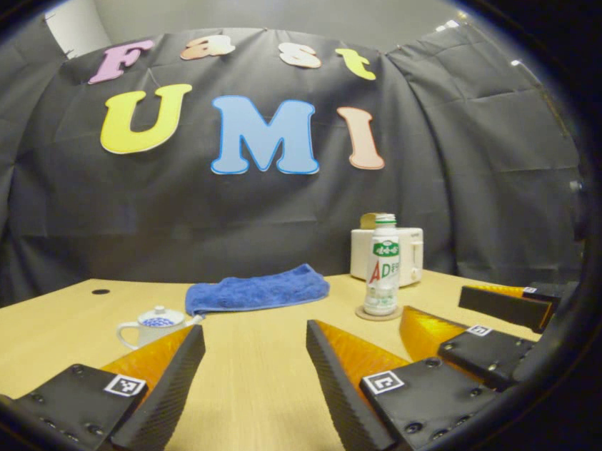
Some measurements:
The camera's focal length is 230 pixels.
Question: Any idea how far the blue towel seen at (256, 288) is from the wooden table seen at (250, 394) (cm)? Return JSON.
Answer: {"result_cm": 36.1}

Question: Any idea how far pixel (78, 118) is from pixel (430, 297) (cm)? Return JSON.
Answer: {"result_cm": 134.6}

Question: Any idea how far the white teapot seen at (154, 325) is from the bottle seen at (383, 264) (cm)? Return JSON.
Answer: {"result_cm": 38.4}

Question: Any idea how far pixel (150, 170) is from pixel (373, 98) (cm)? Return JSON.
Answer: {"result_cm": 96.8}

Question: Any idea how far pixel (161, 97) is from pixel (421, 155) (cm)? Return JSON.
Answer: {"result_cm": 106.1}

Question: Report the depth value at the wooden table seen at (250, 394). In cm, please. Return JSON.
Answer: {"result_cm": 18.5}

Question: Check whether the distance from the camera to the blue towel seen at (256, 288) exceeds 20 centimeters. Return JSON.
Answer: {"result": true}

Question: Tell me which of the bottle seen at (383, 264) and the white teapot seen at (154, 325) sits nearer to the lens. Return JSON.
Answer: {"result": "white teapot"}

